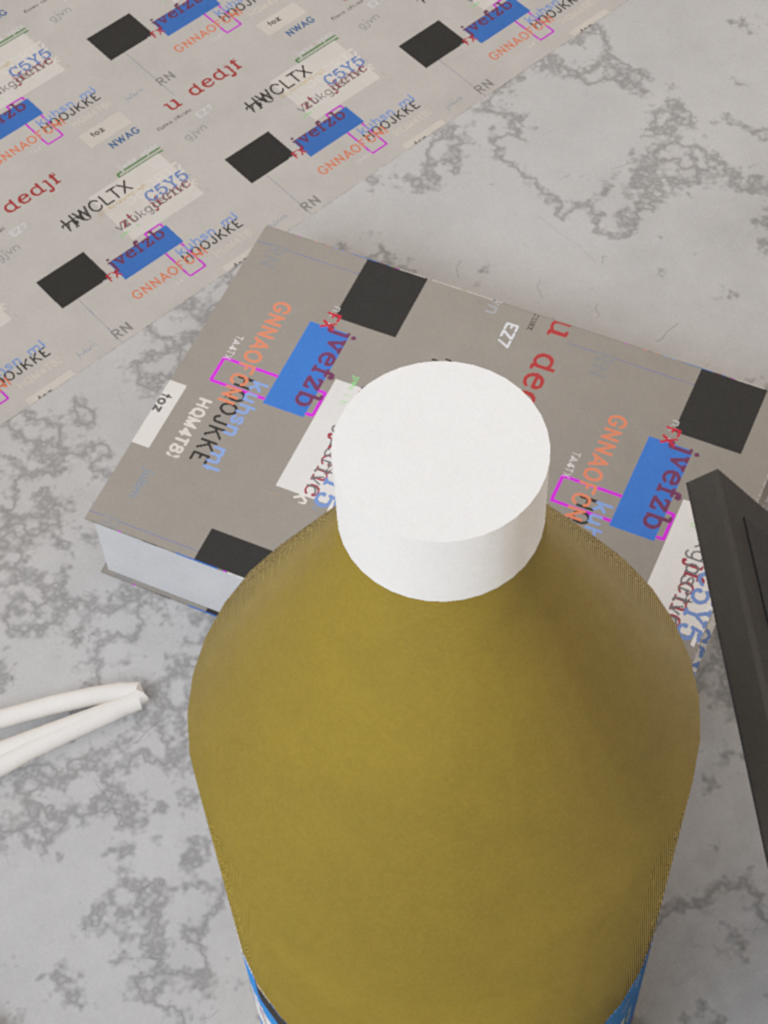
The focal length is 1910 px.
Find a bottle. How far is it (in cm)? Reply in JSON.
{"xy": [444, 733], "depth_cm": 28.3}
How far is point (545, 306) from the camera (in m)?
0.669
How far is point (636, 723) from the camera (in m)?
0.303
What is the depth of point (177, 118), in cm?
179.0
